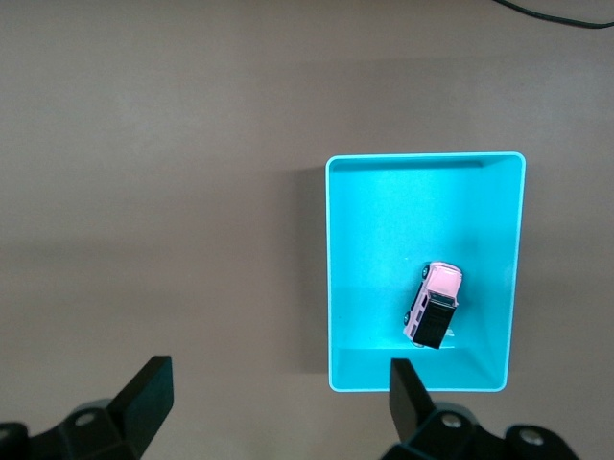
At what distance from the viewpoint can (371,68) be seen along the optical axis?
530 mm

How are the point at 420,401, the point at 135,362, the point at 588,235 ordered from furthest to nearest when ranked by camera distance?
the point at 135,362 → the point at 588,235 → the point at 420,401

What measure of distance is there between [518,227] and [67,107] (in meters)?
0.661

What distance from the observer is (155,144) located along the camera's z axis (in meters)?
0.562

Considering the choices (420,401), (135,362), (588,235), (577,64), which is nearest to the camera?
(420,401)

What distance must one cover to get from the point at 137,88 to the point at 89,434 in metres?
0.558

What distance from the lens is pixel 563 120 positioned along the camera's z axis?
53.2 centimetres

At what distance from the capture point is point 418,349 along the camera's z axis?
23.69 inches

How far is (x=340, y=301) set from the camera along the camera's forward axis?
59.5 centimetres

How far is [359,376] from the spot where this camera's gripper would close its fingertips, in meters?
0.417

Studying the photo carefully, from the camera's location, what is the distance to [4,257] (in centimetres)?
60.4

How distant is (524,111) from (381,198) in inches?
9.40

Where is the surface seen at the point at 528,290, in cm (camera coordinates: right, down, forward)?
(34.4, 9.3, 57.9)

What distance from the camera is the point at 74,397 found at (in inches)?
25.41

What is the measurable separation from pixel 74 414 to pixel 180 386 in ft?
1.936

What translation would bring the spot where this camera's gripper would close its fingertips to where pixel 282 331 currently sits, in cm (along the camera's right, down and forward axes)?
(-3.3, 10.3, 44.4)

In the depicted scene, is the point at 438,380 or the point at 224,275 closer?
the point at 438,380

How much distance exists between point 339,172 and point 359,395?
0.372m

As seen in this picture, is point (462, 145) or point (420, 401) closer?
point (420, 401)

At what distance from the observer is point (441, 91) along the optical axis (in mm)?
532

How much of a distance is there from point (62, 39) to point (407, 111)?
1.691 feet

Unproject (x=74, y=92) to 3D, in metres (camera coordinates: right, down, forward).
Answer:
(-0.353, -0.209, 0.552)

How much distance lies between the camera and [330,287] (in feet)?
1.600

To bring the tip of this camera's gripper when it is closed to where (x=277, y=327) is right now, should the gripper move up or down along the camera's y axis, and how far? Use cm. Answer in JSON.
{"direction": "down", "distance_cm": 9.7}

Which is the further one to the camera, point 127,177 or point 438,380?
point 127,177

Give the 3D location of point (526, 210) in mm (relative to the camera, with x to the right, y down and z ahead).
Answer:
(328, -32, 557)

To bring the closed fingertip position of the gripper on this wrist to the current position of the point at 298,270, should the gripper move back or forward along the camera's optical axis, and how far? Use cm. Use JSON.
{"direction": "forward", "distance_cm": 42.4}
